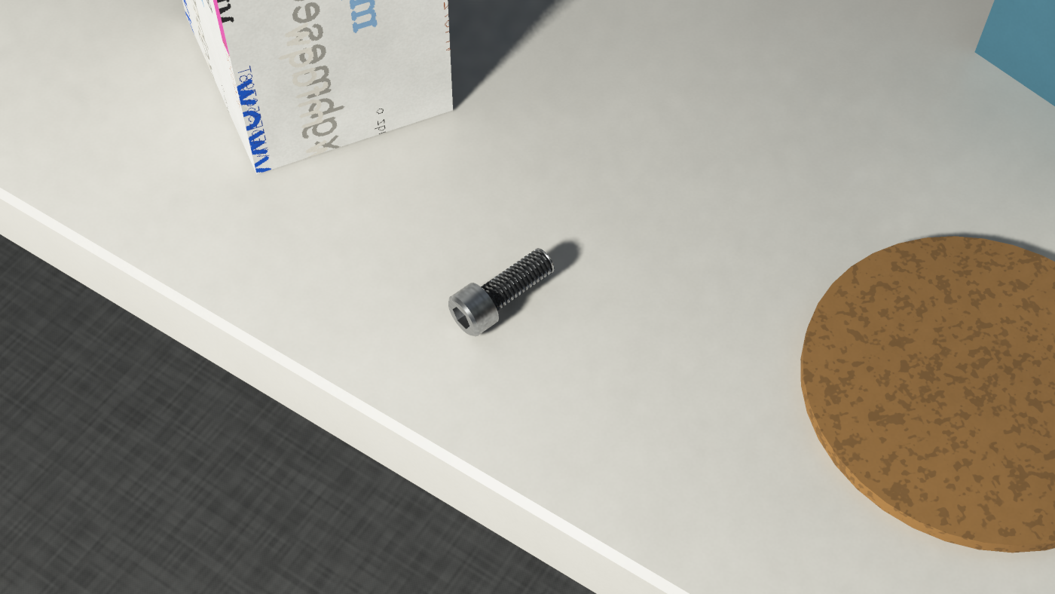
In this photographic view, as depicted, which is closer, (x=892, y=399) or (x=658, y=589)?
(x=658, y=589)

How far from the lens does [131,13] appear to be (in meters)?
0.435

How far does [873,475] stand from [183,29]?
24.3 centimetres

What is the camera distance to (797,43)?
431 mm

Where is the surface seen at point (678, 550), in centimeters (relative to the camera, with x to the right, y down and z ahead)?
(3.6, 6.0, 33.5)

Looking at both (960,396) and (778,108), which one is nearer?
(960,396)

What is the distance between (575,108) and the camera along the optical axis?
1.362 feet

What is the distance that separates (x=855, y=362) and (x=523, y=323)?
86mm

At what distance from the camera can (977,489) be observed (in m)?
0.341

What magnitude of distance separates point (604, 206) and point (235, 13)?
0.113 metres

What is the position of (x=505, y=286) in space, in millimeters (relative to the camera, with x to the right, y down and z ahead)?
(-6, -3, 367)

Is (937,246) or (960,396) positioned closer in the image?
(960,396)

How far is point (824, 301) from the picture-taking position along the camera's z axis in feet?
1.219

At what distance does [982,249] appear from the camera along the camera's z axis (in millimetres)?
382

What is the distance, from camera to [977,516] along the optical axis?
0.337m

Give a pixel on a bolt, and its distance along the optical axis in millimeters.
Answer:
(497, 292), 366 millimeters

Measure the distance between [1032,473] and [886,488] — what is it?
1.44 inches

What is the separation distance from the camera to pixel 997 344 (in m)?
0.365
